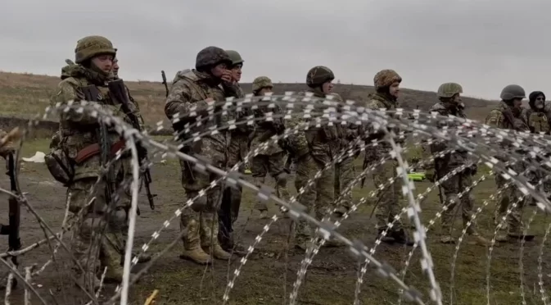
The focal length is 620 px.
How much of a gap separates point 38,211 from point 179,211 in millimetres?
6806

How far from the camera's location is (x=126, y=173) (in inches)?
188

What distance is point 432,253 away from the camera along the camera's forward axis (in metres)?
6.82

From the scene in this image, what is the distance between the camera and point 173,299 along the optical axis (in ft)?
15.6

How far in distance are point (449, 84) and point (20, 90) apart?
97.3 ft

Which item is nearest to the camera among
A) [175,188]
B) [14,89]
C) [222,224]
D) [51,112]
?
[51,112]

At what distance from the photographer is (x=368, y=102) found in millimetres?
7598

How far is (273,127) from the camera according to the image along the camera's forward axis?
732cm

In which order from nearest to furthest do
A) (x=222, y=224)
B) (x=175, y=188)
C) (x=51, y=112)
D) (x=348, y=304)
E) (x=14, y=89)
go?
1. (x=51, y=112)
2. (x=348, y=304)
3. (x=222, y=224)
4. (x=175, y=188)
5. (x=14, y=89)

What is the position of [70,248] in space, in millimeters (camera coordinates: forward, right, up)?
(2523, -838, -394)

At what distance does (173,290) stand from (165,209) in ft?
14.5

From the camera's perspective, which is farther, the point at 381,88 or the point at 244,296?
the point at 381,88

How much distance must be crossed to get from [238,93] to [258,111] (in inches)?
22.8

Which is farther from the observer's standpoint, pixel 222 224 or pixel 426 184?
pixel 426 184

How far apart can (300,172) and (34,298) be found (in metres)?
3.26

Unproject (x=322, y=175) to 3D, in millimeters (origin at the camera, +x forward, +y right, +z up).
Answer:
(6980, 538, -255)

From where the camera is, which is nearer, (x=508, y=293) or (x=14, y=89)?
(x=508, y=293)

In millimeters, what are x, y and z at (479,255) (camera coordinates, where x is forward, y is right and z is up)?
(6996, 2313, -1166)

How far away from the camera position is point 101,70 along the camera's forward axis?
4938 mm

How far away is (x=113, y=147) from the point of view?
4762 millimetres

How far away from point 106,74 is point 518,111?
18.3 ft

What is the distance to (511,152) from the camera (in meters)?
2.37

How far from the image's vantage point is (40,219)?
2133mm
